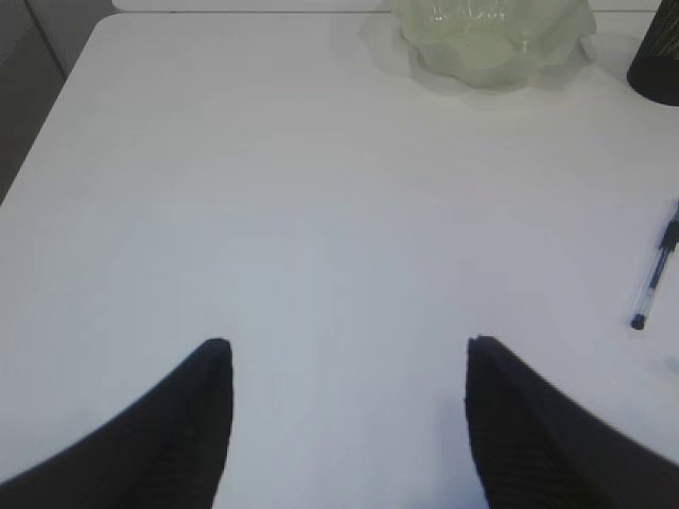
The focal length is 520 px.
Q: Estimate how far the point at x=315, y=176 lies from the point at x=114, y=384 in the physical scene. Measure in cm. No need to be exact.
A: 23 cm
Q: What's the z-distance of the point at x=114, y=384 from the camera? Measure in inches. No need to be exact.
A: 14 in
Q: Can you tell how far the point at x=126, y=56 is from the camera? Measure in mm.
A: 584 mm
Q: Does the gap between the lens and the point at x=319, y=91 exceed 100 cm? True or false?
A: False
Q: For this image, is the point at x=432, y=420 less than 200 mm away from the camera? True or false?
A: False
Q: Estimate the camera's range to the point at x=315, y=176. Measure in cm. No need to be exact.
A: 47 cm
